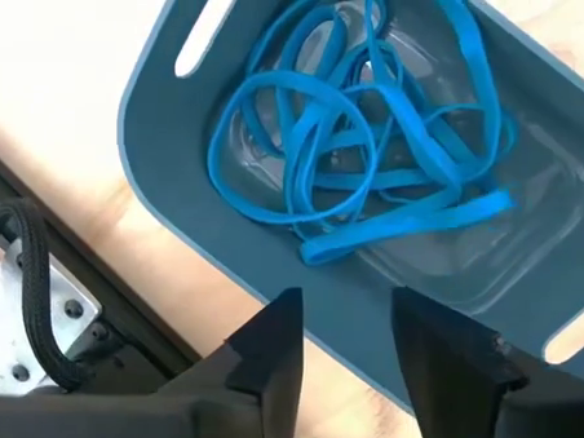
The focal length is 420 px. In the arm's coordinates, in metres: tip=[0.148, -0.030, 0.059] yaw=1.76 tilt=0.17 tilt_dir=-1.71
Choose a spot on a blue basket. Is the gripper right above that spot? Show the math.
Blue basket: at (278, 260)
Spot straight below the gripper: (354, 253)
Offset right in the picture ≈ -0.026 m
Offset up in the picture ≈ 0.000 m
Picture right, in the arm's axes = (cos(yaw), sin(yaw)) = (cos(1.76), sin(1.76)) = (-0.188, 0.982)
Picture up, in the arm's axes = (-sin(yaw), cos(yaw)) = (-0.982, -0.188)
Move = offset right × picture right + offset up × picture up = -0.026 × (-0.188, 0.982) + 0.000 × (-0.982, -0.188) = (0.005, -0.026) m
Goal = tip + move = (0.148, -0.030) + (0.005, -0.026) = (0.153, -0.056) m
Length of the move = √(0.005² + (-0.026)²) = 0.026 m
Lined up (within 0.02 m)? 0.026 ≥ 0.02, so no
